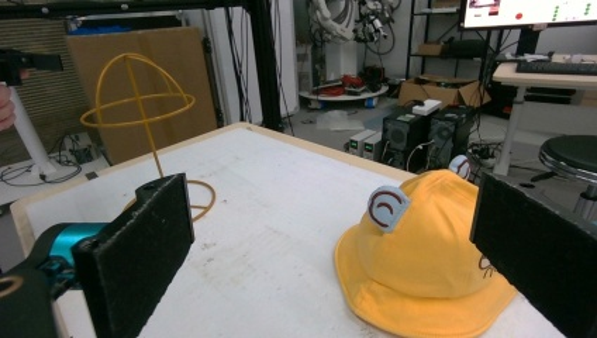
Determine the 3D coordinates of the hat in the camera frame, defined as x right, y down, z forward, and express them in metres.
[0.122, 0.117, 0.293]
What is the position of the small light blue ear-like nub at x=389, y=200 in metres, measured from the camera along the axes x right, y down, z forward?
[0.089, 0.032, 0.301]
